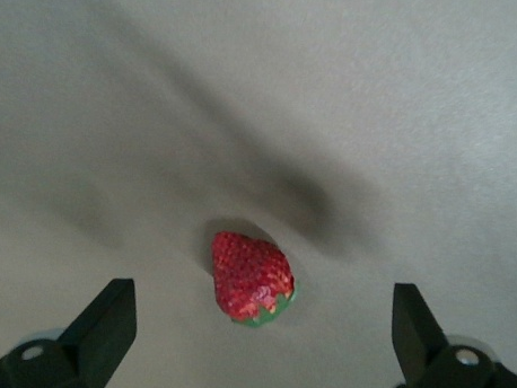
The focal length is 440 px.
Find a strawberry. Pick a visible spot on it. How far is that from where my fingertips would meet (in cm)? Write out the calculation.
Where the fingertips would meet: pixel (265, 307), depth ≈ 16.4 cm
Strawberry: pixel (253, 276), depth ≈ 16.6 cm
Forward = object depth - fingertip depth = 16.6 - 16.4 = 0.2 cm
Right of the fingertips ≈ -0.5 cm
Down from the fingertips ≈ -1.1 cm
Total distance = sqrt(forward^2 + right^2 + down^2) = sqrt(0.2^2 + (-0.5)^2 + (-1.1)^2) = 1.2 cm
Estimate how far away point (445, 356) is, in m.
0.11
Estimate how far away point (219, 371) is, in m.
0.19
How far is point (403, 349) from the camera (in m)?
0.13
